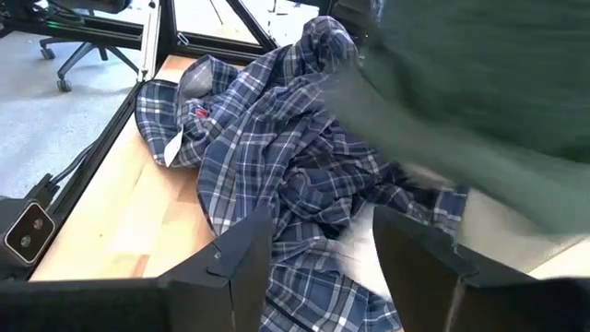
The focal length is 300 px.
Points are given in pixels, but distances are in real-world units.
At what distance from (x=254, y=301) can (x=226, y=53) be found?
0.630 metres

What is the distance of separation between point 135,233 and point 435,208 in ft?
1.113

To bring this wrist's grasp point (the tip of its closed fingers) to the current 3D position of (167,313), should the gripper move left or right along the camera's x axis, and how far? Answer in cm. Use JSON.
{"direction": "left", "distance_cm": 2.6}

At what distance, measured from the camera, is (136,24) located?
62.8cm

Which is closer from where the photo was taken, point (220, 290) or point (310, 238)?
point (220, 290)

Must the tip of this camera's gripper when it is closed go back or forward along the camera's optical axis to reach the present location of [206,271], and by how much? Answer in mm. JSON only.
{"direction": "back", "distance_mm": 49}

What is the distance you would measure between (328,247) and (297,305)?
6.4 cm

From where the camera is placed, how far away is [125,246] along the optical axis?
31.5 cm

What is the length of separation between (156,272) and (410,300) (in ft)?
0.960

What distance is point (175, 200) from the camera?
0.368 m

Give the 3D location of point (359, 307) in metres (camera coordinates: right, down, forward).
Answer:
(0.059, 0.134, 0.284)

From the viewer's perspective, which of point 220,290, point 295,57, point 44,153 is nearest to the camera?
point 220,290

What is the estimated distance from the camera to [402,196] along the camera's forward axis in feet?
1.142

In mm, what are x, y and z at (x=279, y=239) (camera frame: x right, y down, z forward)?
(-20, 81, 335)

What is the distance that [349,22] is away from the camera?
54.3 centimetres

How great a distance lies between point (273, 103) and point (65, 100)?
2.006 metres

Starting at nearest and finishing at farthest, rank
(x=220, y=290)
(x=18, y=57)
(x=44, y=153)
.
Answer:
(x=220, y=290), (x=44, y=153), (x=18, y=57)

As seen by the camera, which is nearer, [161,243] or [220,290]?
[220,290]

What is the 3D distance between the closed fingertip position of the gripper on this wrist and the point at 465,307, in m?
0.057

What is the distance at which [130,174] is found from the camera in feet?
1.254

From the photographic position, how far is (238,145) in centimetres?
34.6

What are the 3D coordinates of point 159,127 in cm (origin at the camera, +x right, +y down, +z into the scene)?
(-20.0, -5.7, 42.8)

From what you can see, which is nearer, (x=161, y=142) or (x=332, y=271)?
(x=332, y=271)

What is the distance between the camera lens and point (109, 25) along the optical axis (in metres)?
0.620

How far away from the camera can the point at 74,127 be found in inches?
64.81

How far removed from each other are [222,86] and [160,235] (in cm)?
23.5

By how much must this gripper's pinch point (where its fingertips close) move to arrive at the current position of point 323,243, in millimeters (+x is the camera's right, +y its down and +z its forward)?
(16, 61, 203)
